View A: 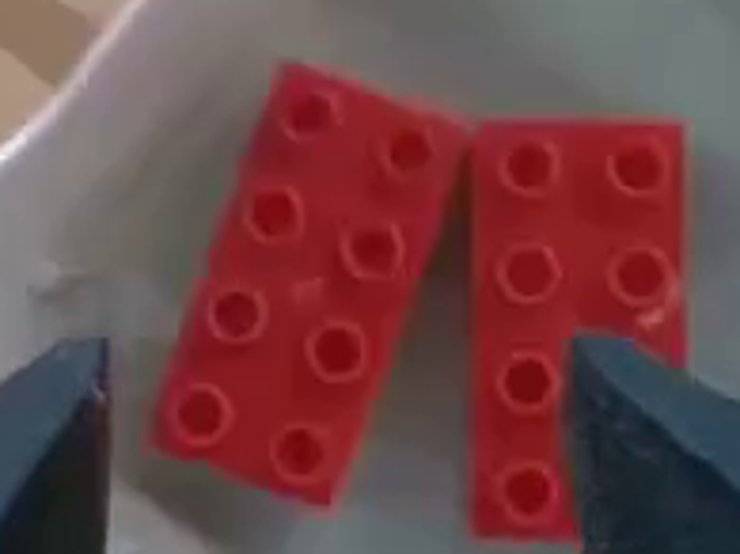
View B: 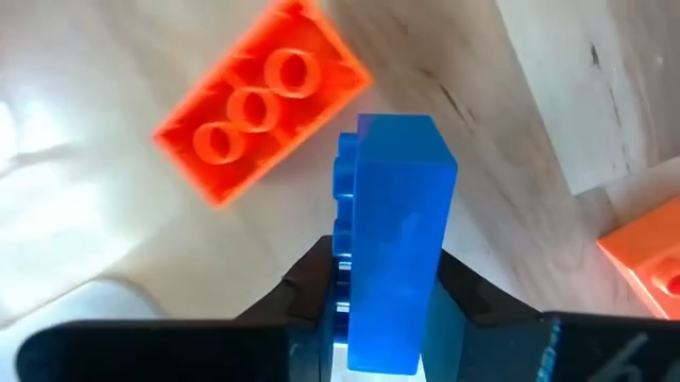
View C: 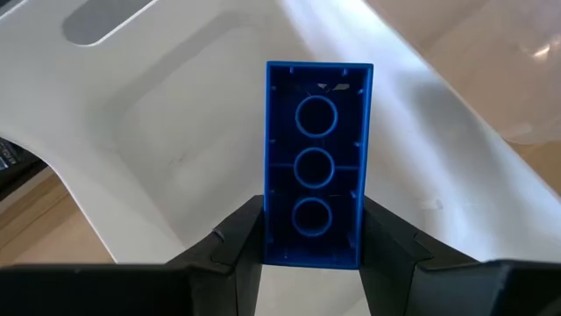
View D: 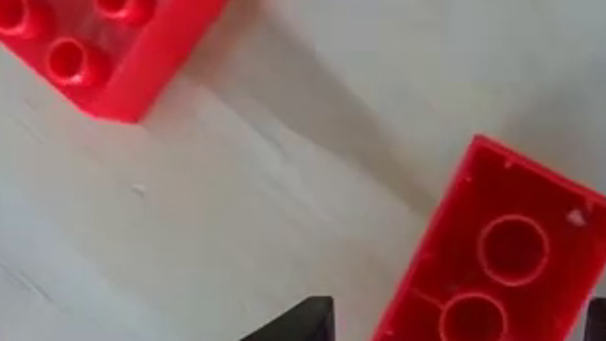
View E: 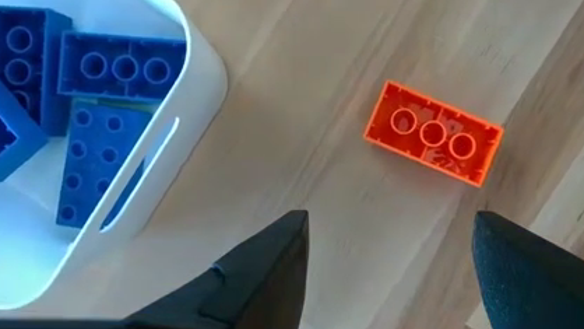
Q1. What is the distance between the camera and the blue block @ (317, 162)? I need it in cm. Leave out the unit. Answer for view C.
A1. 9.1

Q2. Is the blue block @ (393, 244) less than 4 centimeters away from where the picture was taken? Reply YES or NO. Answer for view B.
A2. NO

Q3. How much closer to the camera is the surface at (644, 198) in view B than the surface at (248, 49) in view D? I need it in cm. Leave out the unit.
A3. 3.7

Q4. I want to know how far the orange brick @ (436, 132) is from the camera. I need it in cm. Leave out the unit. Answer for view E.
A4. 22.3

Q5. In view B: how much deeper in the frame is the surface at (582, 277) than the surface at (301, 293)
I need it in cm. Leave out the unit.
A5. 5.6

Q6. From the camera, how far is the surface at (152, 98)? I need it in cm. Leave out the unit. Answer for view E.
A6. 23.7

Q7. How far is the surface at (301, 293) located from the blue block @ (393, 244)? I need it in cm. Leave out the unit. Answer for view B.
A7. 2.1

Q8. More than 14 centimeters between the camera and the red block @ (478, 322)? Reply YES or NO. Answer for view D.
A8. NO

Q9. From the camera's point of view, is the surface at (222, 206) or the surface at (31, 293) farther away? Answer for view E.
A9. surface at (222, 206)

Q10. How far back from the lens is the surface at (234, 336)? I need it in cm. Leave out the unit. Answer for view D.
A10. 14.8

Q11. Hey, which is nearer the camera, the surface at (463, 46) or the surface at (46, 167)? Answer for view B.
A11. surface at (463, 46)

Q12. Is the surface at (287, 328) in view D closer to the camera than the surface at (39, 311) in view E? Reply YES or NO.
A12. YES

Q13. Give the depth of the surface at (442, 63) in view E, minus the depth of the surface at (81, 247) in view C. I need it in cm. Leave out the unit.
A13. 6.7

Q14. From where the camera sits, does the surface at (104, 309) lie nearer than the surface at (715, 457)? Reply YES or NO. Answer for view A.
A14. NO

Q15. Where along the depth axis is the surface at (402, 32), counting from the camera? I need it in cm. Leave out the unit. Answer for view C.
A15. 18.3

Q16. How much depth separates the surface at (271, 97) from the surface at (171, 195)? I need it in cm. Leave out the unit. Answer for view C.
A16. 8.4

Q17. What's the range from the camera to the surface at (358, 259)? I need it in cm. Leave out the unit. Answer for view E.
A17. 24.8

